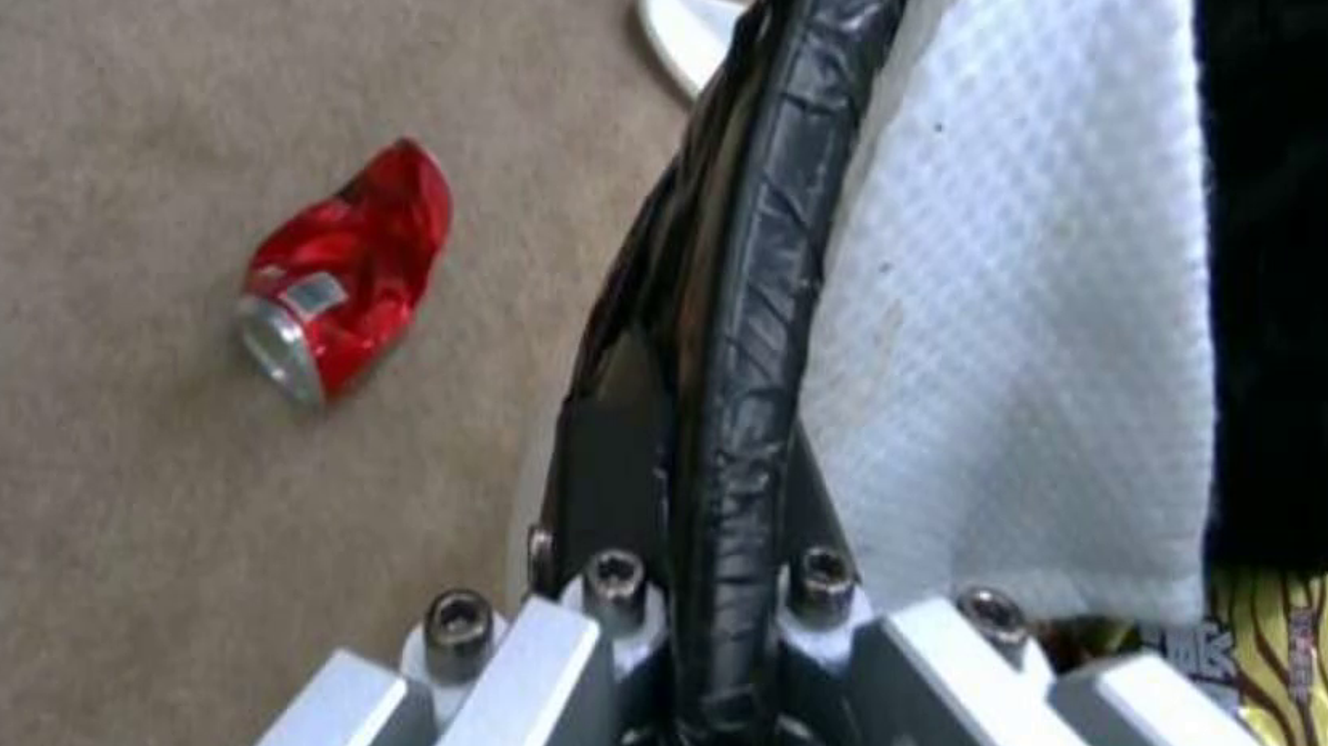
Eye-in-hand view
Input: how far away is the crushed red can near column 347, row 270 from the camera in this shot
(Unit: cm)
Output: 40.4 cm.
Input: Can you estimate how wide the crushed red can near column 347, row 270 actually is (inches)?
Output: 3.1 in.
